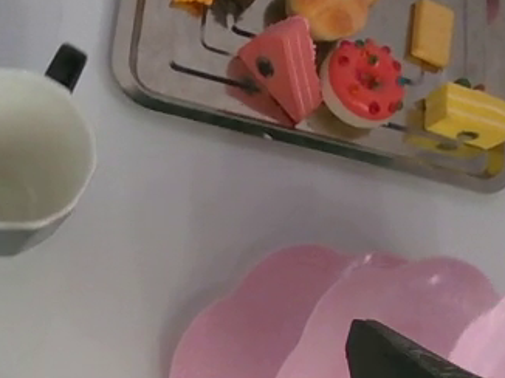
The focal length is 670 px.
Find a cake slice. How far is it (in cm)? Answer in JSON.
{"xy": [278, 58], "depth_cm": 47.9}
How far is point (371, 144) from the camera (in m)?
0.53
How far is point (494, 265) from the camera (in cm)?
54.2
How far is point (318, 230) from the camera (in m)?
0.50
